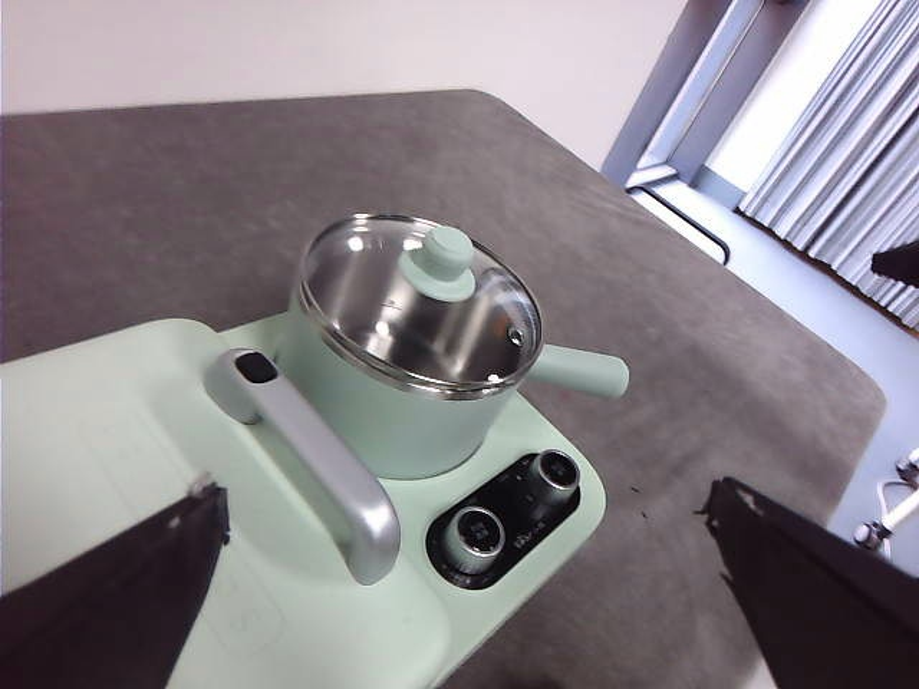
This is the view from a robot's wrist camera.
the lid at column 420, row 305 L/R: left
depth at the mint knob at column 441, row 259: 37.9 cm
the lid at column 420, row 305 depth estimate: 37.6 cm
lateral move to align with the mint knob at column 441, row 259: 1.8 cm to the left
